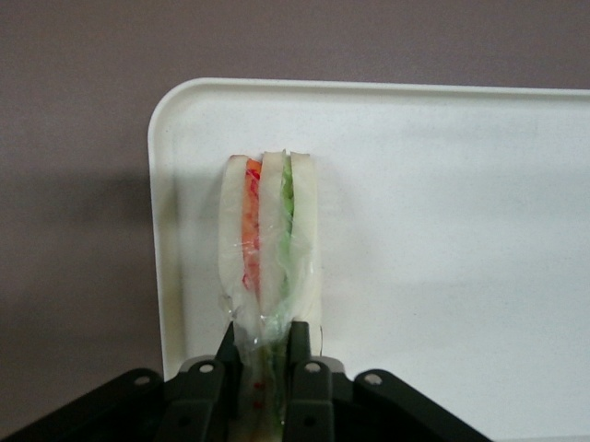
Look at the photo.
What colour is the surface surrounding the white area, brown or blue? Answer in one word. Brown
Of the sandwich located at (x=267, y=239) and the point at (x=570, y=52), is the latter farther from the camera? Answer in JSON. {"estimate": true}
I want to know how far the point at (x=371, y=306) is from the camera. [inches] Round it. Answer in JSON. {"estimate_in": 9}
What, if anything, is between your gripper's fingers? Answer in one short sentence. A sandwich in clear plastic wrap is between my gripper's fingers.
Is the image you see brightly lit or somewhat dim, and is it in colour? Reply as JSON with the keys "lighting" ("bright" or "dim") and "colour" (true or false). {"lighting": "dim", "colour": true}
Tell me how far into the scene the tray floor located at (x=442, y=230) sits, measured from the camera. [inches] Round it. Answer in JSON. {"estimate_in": 9}
